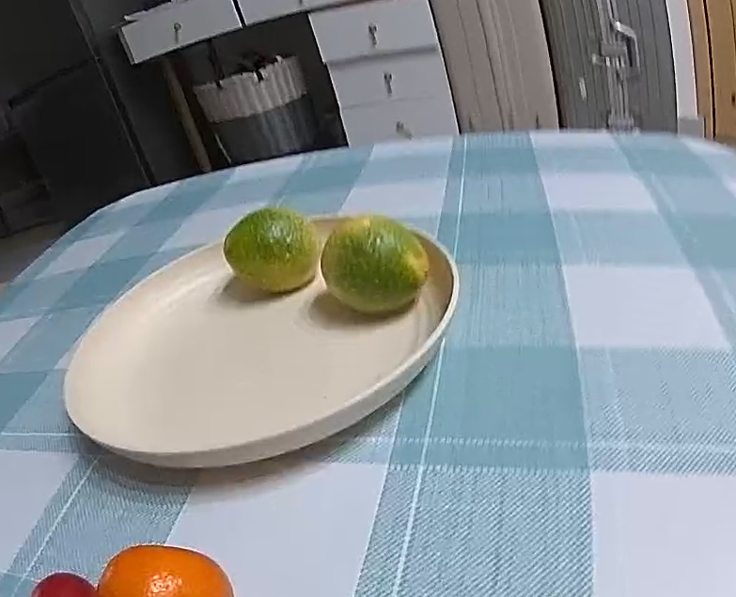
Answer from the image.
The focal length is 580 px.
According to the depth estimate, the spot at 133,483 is 0.8 feet from the camera.
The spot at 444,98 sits 5.6 feet from the camera.
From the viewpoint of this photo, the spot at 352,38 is 5.4 feet away.
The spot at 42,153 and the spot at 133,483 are 7.5 feet apart.
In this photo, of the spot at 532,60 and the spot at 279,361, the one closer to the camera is the spot at 279,361.
